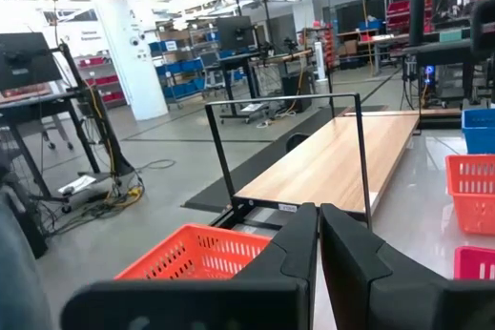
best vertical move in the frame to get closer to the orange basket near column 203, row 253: down
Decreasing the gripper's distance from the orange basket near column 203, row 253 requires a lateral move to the left.
